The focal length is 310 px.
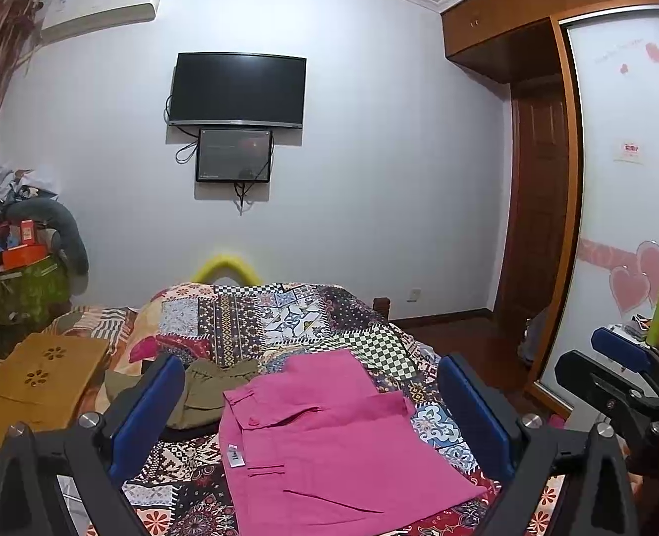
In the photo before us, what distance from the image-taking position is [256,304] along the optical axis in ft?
3.128

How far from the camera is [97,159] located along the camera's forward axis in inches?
49.63

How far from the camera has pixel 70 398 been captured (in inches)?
17.85

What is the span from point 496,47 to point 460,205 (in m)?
1.208

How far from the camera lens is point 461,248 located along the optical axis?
217.9 centimetres

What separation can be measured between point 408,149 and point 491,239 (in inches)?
42.35

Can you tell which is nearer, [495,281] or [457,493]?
[457,493]

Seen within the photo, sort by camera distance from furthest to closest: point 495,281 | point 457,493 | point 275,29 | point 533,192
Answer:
point 495,281, point 533,192, point 275,29, point 457,493

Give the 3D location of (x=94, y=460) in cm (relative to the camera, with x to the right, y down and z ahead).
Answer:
(-5.6, 4.7, 4.6)

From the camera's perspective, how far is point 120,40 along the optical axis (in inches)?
43.03

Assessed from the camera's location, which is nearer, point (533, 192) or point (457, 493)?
point (457, 493)

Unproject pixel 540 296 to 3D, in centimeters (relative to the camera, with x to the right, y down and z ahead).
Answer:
(157.0, 20.8, 185.8)

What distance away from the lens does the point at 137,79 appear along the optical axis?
121.6cm

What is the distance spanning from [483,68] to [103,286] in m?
3.020

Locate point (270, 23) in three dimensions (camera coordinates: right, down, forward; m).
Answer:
(-0.325, -1.458, 1.355)

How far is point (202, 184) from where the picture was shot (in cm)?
150.8

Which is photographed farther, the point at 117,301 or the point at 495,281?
the point at 495,281

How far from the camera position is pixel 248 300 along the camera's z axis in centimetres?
95.9

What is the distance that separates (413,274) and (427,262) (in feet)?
0.458

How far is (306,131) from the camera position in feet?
5.286

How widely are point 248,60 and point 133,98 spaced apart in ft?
2.241

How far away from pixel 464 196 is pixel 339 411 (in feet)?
6.670

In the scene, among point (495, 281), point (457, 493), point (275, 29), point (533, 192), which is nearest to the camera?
point (457, 493)
